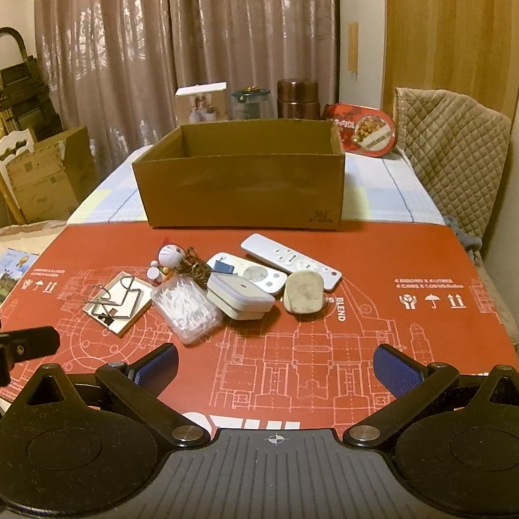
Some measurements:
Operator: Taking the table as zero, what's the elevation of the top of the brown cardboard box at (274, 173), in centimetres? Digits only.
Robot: 12.8
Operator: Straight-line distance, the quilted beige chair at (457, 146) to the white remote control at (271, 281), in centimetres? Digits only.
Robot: 76.2
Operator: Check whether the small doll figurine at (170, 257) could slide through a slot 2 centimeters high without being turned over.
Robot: No
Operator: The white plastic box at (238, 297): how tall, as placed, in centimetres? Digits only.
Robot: 5.6
